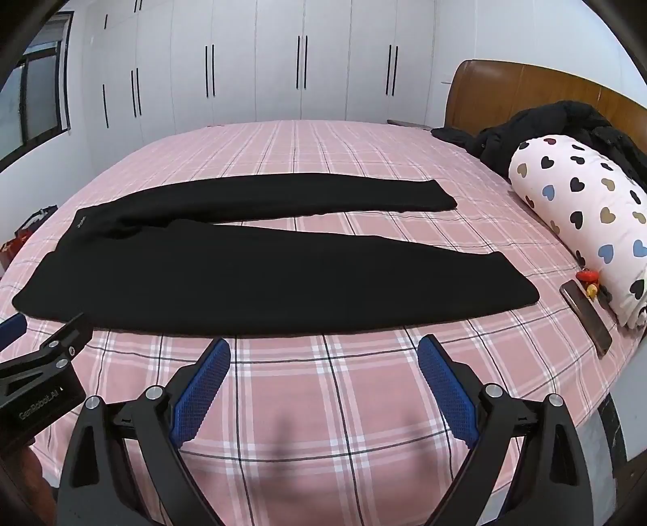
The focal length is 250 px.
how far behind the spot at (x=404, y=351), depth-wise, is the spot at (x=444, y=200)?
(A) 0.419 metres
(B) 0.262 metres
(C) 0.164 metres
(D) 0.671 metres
(B) 0.262 metres
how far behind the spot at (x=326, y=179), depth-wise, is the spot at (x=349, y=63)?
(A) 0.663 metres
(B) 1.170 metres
(B) 1.170 metres
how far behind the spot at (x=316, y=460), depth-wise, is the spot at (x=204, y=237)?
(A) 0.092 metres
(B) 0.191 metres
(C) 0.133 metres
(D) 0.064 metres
(B) 0.191 metres
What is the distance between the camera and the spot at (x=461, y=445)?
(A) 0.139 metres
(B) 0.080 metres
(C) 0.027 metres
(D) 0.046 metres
(A) 0.139 metres
